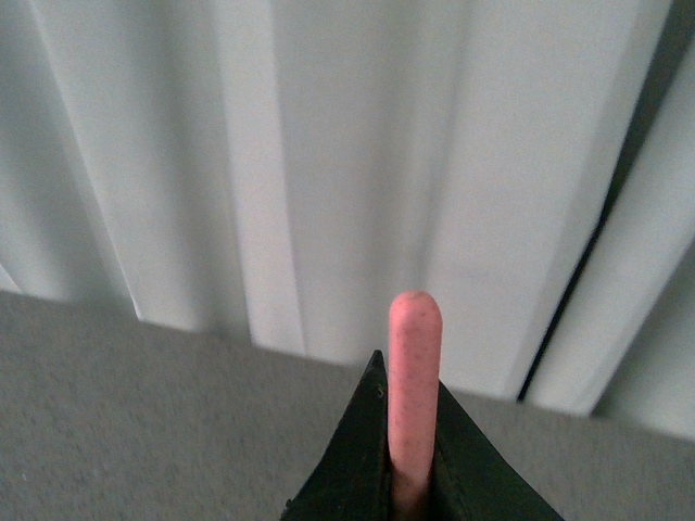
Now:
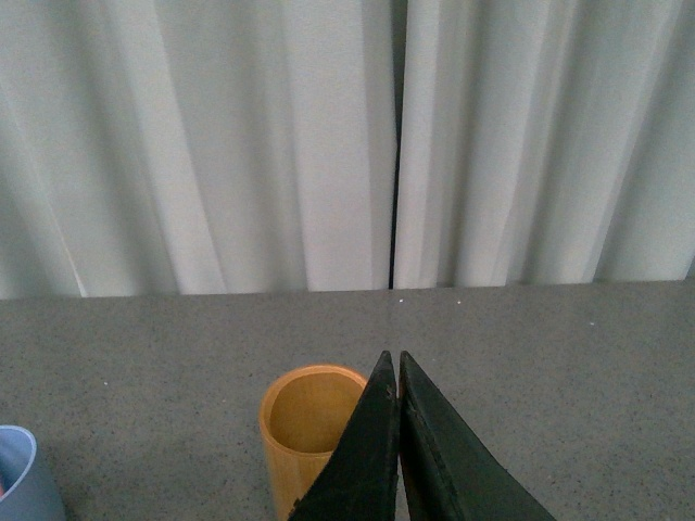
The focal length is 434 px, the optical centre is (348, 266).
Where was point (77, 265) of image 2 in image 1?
[133, 287]
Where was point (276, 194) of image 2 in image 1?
[394, 249]
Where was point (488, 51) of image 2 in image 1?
out of view
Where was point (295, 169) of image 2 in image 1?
[432, 228]
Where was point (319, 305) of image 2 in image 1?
hidden
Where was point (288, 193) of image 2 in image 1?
[411, 250]
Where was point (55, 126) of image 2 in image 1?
[113, 123]
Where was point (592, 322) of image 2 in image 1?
out of view
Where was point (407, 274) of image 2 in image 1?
[561, 390]
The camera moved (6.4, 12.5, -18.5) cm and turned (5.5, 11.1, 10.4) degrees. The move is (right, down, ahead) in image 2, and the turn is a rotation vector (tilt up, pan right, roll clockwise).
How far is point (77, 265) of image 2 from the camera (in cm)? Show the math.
Match in image 1: (133, 287)
Lens distortion: small
Without the rotation = (133, 287) rotated by (-5.5, -11.1, -10.4) degrees = (25, 387)
Disparity in y = 387 - 265 = 122 px
Pixels from centre = 387 - 266 = 121 px
Depth = (focal length * move down - pixels from centre * move ahead) / disparity = (434 * 12.5 - 121 * (-18.5)) / 122 = (5425 - (-2238.5)) / 122 = 7663.5 / 122 = 62.8 cm
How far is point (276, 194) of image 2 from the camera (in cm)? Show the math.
Match in image 1: (394, 249)
Lens distortion: small
Without the rotation = (394, 249) rotated by (-5.5, -11.1, -10.4) degrees = (310, 290)
Disparity in y = 290 - 194 = 96 px
Pixels from centre = 290 - 266 = 24 px
Depth = (focal length * move down - pixels from centre * move ahead) / disparity = (434 * 12.5 - 24 * (-18.5)) / 96 = (5425 - (-444)) / 96 = 5869 / 96 = 61.1 cm
